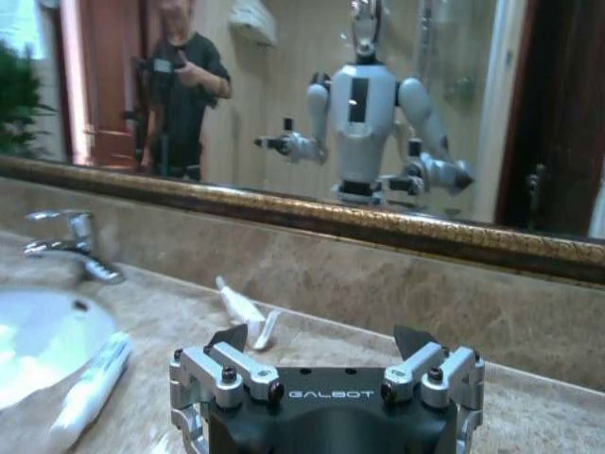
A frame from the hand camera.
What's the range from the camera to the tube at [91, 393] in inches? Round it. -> 15 in
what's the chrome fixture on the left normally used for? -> running water for washing
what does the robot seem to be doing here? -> reaching its gripper over the counter, maybe to pick something up
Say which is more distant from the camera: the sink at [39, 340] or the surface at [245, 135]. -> the surface at [245, 135]
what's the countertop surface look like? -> beige-brown marbled stone
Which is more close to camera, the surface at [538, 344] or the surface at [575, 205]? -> the surface at [538, 344]
